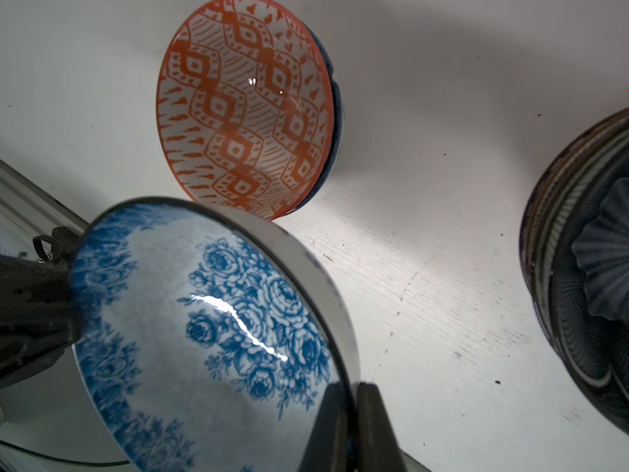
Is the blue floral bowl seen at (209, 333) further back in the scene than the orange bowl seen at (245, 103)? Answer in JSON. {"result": false}
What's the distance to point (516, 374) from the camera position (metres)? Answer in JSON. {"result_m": 0.203}
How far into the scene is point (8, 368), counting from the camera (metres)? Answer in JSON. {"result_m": 0.113}
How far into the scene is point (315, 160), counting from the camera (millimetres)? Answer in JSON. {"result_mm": 198}
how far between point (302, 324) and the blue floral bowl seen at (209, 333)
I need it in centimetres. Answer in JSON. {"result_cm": 4.5}
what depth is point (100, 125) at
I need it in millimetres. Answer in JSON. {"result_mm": 326}
